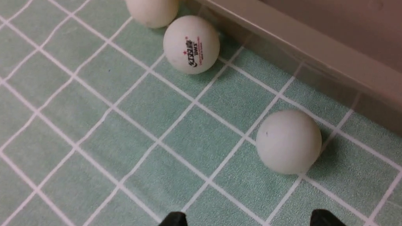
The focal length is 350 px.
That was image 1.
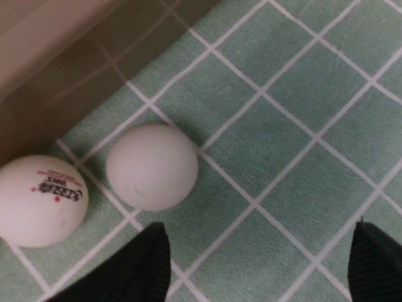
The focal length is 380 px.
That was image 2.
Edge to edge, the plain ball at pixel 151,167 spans 1.6 in.
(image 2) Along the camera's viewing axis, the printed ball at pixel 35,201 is 5.9 in out.
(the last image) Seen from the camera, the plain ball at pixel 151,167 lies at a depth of 6.4 in.
